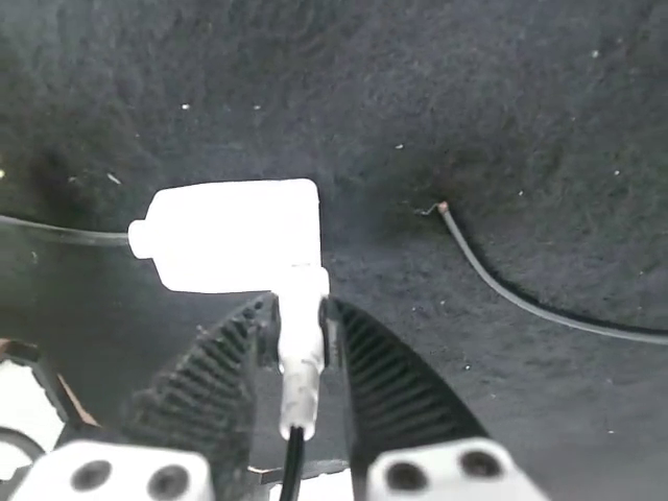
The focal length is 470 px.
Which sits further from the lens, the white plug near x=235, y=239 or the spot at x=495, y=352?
spot at x=495, y=352
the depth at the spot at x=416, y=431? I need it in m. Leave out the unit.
0.084
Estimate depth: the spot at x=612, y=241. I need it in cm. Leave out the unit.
15.1
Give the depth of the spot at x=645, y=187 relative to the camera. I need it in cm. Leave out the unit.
13.7
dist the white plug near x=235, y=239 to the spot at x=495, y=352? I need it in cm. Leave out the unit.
11.5
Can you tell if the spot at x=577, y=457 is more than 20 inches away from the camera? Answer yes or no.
no
